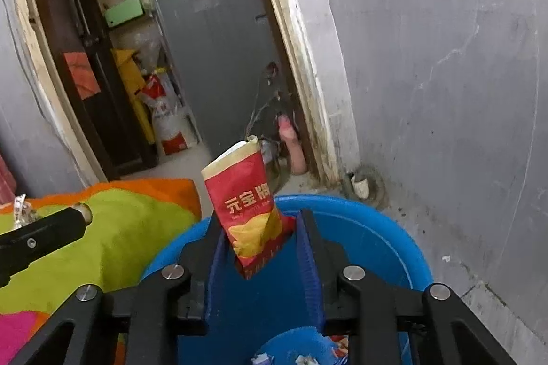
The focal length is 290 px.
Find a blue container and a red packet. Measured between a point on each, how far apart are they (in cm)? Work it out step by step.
Blue container: at (259, 314), depth ≈ 36.9 cm
Red packet: at (254, 224), depth ≈ 10.2 cm
Offset across the image ≈ 22.0 cm
Depth offset = 36.9 - 10.2 = 26.7 cm
Distance = √(offset across the image² + depth offset²) = √(22.0² + 26.7²) = 34.6 cm
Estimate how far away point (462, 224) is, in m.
0.508
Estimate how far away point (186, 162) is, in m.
1.508
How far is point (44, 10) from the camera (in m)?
0.628
